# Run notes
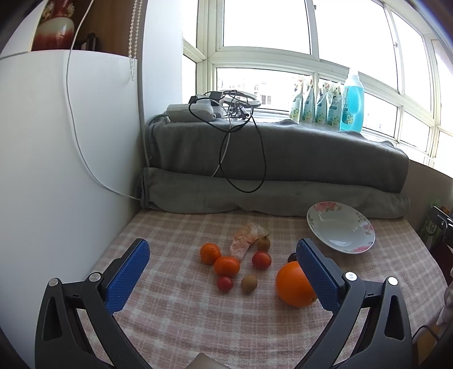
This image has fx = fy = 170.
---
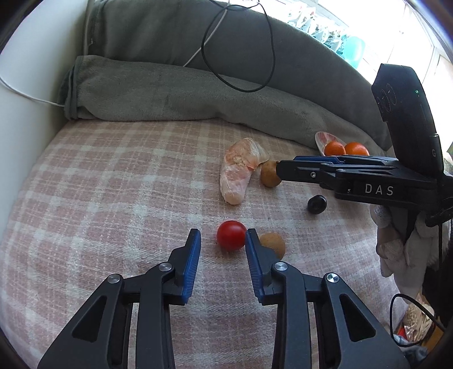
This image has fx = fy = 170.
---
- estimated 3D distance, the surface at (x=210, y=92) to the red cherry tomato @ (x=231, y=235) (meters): 0.194
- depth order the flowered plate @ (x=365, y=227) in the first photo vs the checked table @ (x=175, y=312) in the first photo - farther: flowered plate
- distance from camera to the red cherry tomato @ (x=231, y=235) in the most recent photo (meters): 0.126
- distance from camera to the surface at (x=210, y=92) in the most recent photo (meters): 0.218
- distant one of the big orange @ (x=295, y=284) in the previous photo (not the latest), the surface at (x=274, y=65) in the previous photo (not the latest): surface at (x=274, y=65) in the previous photo (not the latest)
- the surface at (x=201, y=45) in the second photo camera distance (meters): 0.179
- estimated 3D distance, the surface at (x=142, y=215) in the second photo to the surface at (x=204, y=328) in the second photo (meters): 0.101
